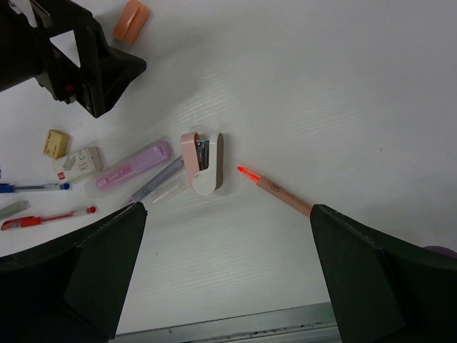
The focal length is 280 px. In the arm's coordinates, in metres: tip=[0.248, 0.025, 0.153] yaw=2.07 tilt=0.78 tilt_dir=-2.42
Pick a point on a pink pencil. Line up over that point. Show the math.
Pink pencil: at (275, 189)
Spot straight below the gripper: (259, 176)
Error right in the picture: about 0.017 m
Error up in the picture: about -0.013 m
Picture right, in the arm's axes = (cos(yaw), sin(yaw)) = (cos(2.07), sin(2.07)) = (-0.479, 0.878)
Picture up, in the arm's axes = (-sin(yaw), cos(yaw)) = (-0.878, -0.479)
Move = error right * picture right + error up * picture up = 0.017 * (-0.479, 0.878) + (-0.013) * (-0.878, -0.479) = (0.003, 0.021) m
Target = tip + move = (0.248, 0.025) + (0.003, 0.021) = (0.251, 0.046) m
Length of the move = sqrt(0.003^2 + 0.021^2) = 0.021 m
Lined up before the move (within 0.02 m)? 0.021 >= 0.02, so no
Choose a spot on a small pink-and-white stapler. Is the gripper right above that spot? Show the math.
Small pink-and-white stapler: at (202, 163)
Spot straight below the gripper: (259, 176)
Error right in the picture: about -0.056 m
Error up in the picture: about 0.015 m
Picture right, in the arm's axes = (cos(yaw), sin(yaw)) = (cos(2.07), sin(2.07)) = (-0.479, 0.878)
Picture up, in the arm's axes = (-sin(yaw), cos(yaw)) = (-0.878, -0.479)
Move = error right * picture right + error up * picture up = -0.056 * (-0.479, 0.878) + 0.015 * (-0.878, -0.479) = (0.014, -0.056) m
Target = tip + move = (0.248, 0.025) + (0.014, -0.056) = (0.262, -0.031) m
Length of the move = sqrt(0.014^2 + (-0.056)^2) = 0.058 m
Lined up (within 0.02 m)? 0.058 >= 0.02, so no
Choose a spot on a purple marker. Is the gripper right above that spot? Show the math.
Purple marker: at (132, 170)
Spot straight below the gripper: (259, 176)
Error right in the picture: about -0.141 m
Error up in the picture: about 0.005 m
Picture right, in the arm's axes = (cos(yaw), sin(yaw)) = (cos(2.07), sin(2.07)) = (-0.479, 0.878)
Picture up, in the arm's axes = (-sin(yaw), cos(yaw)) = (-0.878, -0.479)
Move = error right * picture right + error up * picture up = -0.141 * (-0.479, 0.878) + 0.005 * (-0.878, -0.479) = (0.063, -0.126) m
Target = tip + move = (0.248, 0.025) + (0.063, -0.126) = (0.311, -0.101) m
Length of the move = sqrt(0.063^2 + (-0.126)^2) = 0.141 m
Lined up (within 0.02 m)? 0.141 >= 0.02, so no
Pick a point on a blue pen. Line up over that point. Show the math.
Blue pen: at (32, 187)
Spot straight below the gripper: (259, 176)
Error right in the picture: about -0.296 m
Error up in the picture: about -0.020 m
Picture right, in the arm's axes = (cos(yaw), sin(yaw)) = (cos(2.07), sin(2.07)) = (-0.479, 0.878)
Picture up, in the arm's axes = (-sin(yaw), cos(yaw)) = (-0.878, -0.479)
Move = error right * picture right + error up * picture up = -0.296 * (-0.479, 0.878) + (-0.020) * (-0.878, -0.479) = (0.159, -0.250) m
Target = tip + move = (0.248, 0.025) + (0.159, -0.250) = (0.407, -0.225) m
Length of the move = sqrt(0.159^2 + (-0.250)^2) = 0.296 m
Lined up before the move (within 0.02 m)? 0.296 >= 0.02, so no
